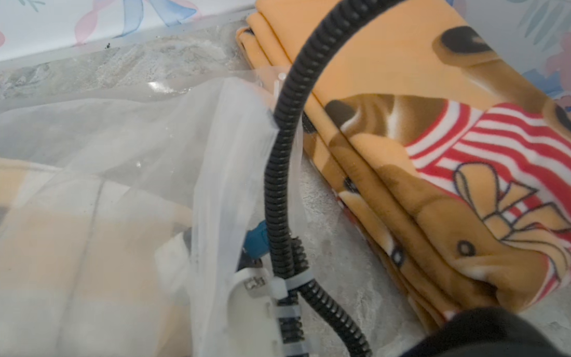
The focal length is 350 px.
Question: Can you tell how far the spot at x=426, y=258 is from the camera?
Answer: Approximately 36.1 cm.

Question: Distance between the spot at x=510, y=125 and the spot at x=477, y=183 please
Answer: 8.8 cm or so.

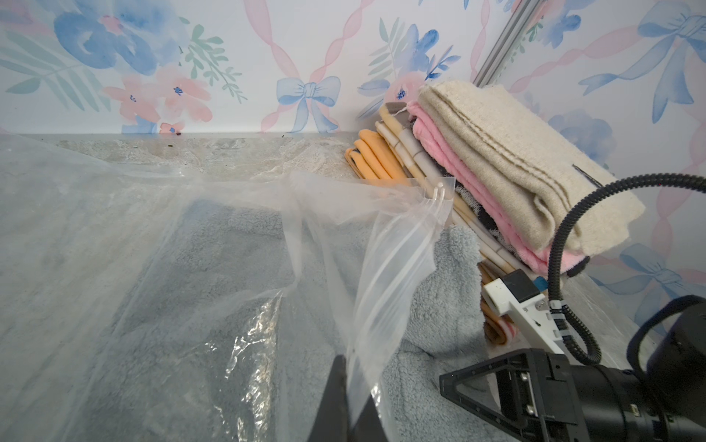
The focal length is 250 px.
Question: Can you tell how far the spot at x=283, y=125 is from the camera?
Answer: Approximately 54.9 cm.

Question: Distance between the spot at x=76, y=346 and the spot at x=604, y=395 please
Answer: 46.3 cm or so.

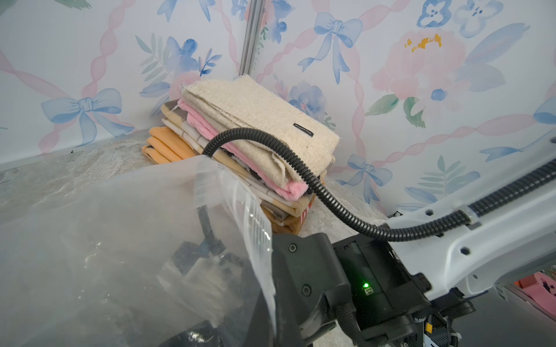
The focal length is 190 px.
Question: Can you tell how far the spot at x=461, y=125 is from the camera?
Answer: Approximately 48.4 cm.

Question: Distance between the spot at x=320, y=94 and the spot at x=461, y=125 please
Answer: 38.3 cm or so.

